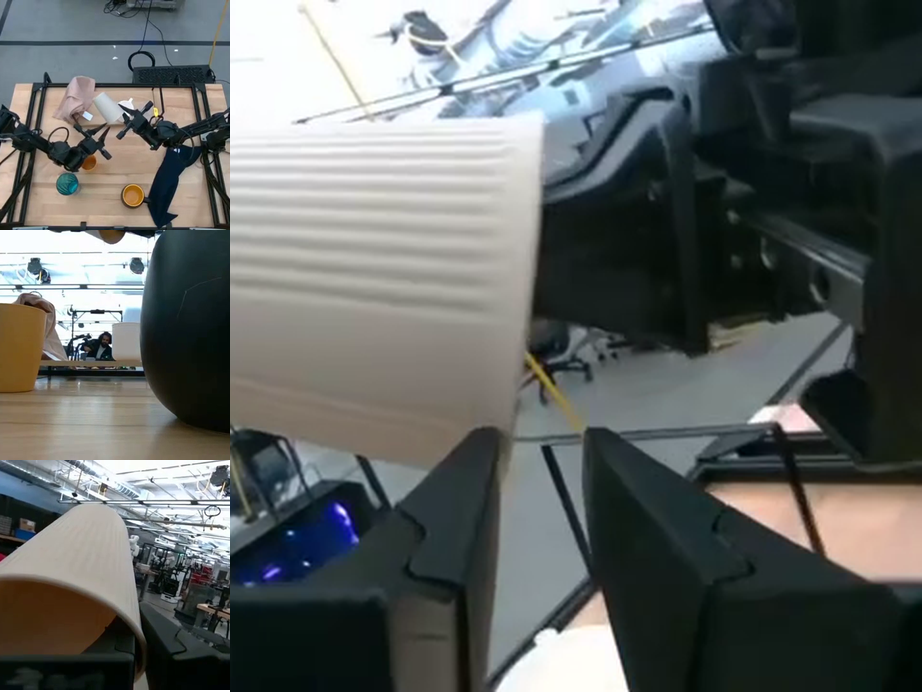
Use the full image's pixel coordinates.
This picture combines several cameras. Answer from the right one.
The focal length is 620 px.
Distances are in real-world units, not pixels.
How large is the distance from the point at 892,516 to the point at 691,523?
1.864 feet

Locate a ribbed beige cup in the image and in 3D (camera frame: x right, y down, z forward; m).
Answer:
(252, 289), at (-0.060, -0.011, 0.108)

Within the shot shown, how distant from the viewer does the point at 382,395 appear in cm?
10.8

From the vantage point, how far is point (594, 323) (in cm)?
16.7

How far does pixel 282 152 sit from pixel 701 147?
0.094 m

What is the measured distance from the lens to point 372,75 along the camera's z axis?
3.758 m

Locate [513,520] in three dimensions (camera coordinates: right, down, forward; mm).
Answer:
(-314, 860, 3055)

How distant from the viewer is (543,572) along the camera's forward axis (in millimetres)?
2485

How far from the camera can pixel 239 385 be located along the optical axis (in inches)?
4.49

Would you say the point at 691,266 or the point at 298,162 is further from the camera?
the point at 691,266

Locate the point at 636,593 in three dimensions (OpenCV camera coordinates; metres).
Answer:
(0.007, 0.032, 0.081)

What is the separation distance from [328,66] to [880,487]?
153.78 inches

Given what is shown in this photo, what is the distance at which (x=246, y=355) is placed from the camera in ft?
0.363

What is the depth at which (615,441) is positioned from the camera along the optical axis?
0.330ft

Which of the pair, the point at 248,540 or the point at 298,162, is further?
the point at 248,540

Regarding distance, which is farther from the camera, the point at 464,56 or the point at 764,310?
the point at 464,56

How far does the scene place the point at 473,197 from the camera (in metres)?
0.107

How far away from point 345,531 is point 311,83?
272.8cm
